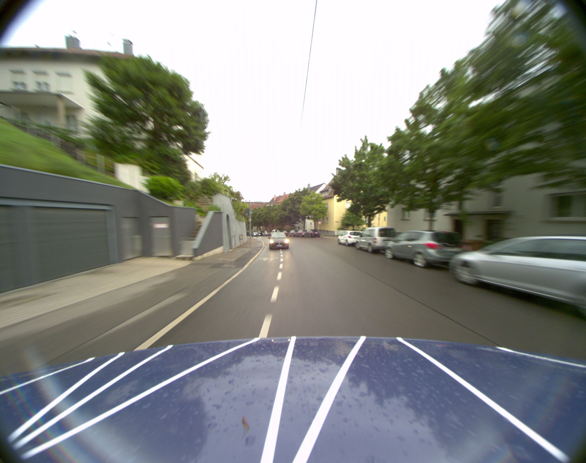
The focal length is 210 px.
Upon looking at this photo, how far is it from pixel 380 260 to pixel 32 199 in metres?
13.6

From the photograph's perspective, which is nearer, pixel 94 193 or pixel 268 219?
pixel 94 193

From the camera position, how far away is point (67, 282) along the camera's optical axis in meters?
6.46

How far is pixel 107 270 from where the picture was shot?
8.04m

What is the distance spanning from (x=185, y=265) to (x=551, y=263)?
11510 mm

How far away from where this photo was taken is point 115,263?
8.53 meters

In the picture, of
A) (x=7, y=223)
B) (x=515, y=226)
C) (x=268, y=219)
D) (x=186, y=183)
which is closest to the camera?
(x=7, y=223)

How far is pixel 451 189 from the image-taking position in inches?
390

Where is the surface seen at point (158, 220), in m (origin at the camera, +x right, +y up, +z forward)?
(-6.55, 0.62, 9.92)

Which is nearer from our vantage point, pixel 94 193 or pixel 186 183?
pixel 94 193

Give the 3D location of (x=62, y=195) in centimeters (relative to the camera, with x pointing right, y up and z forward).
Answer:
(-736, 120, 654)

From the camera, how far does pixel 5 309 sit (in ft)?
14.7

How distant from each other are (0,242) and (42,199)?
1.44 metres

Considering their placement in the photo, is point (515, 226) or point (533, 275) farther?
point (515, 226)

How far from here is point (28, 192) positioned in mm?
5674

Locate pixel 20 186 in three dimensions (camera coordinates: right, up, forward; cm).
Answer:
(-731, 126, 550)

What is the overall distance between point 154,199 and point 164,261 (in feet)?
9.95

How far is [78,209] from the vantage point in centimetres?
710

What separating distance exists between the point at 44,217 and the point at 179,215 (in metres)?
4.59

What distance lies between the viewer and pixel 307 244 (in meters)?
22.4

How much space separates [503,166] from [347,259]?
7570 millimetres

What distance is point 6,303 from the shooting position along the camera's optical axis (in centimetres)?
492

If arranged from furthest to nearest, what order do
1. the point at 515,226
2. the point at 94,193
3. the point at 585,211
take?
the point at 515,226, the point at 585,211, the point at 94,193
